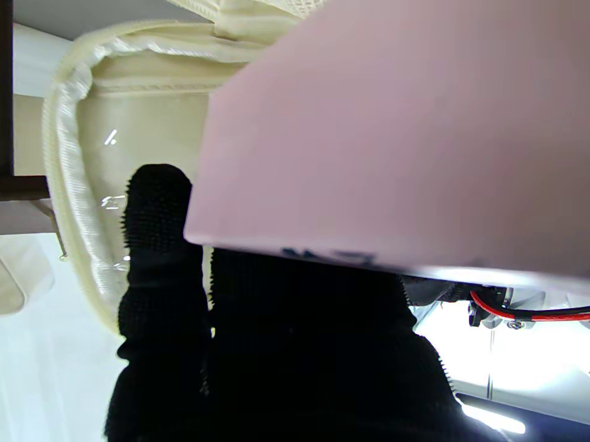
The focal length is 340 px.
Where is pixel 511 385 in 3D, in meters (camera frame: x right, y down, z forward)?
(1.720, 1.307, 2.611)

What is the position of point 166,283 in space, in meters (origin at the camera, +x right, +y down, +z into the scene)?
(-0.037, 0.018, 0.097)

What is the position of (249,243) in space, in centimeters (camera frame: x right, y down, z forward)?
(-1.1, 0.5, 7.9)

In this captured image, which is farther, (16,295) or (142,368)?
(16,295)

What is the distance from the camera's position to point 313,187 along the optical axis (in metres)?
0.070

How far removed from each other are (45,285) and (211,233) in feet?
1.164

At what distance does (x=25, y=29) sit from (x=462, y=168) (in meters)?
0.429

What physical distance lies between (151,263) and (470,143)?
0.084m

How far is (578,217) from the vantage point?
0.044 m

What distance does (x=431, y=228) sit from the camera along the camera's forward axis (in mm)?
55

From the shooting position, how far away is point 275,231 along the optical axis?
0.074 m

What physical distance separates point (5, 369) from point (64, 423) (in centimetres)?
8.6

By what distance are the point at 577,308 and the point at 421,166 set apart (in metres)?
0.222

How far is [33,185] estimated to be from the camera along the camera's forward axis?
18.7 centimetres

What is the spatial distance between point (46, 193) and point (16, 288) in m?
0.200

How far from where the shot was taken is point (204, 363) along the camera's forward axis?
0.093 metres

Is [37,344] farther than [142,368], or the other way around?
[37,344]

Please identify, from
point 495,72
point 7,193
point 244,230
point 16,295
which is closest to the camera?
point 495,72

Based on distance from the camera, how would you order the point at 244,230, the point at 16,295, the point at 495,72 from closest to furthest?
the point at 495,72
the point at 244,230
the point at 16,295

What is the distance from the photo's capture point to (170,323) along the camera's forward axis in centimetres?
9.6

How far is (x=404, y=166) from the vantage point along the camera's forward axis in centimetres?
5.9

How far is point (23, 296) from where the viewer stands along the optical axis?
1.076 ft

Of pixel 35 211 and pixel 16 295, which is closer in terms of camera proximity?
pixel 35 211
